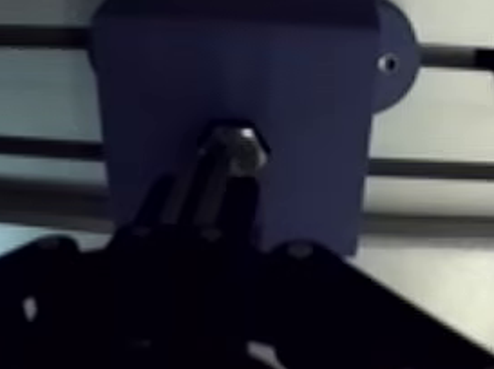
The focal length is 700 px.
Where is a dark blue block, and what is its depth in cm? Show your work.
Position in the image: (234, 26)
Edge pixels: (98, 80), (372, 104)
Size in the image = sqrt((372 - 98)^2 + (104 - 80)^2) = 275 px
Physical size ≈ 7.3 cm
Distance from the camera = focal length * physical size / size in the image = 700 * 7.3 / 275 = 18.6 cm
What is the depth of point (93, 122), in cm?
26.3
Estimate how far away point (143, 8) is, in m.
0.17
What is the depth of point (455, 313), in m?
0.31
